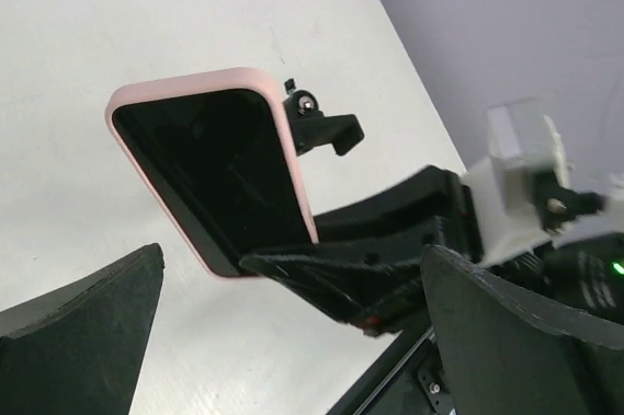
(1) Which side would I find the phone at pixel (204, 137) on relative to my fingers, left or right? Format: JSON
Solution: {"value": "left"}
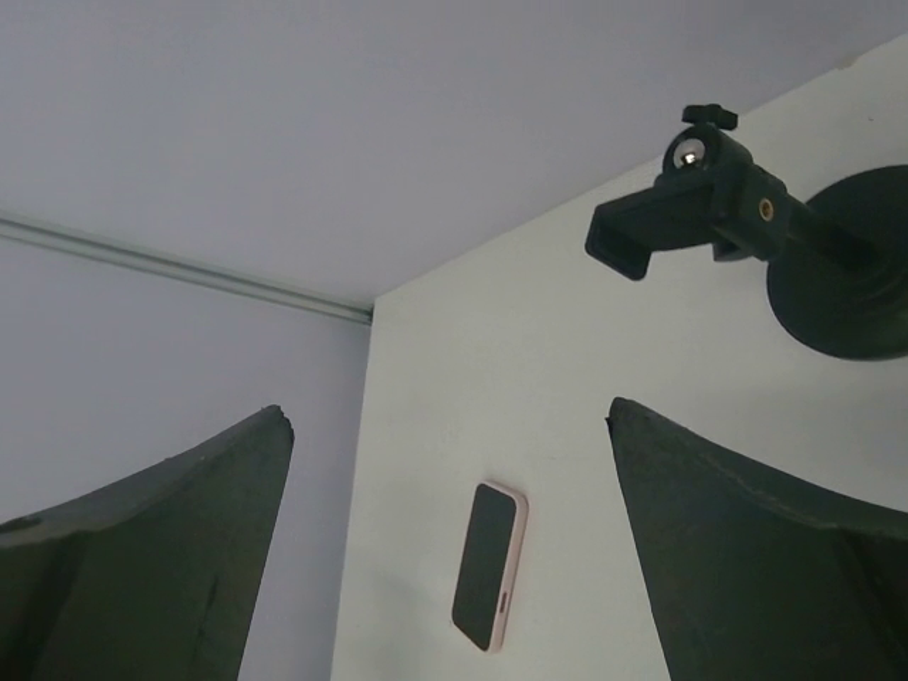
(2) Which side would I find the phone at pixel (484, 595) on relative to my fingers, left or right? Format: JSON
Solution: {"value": "right"}
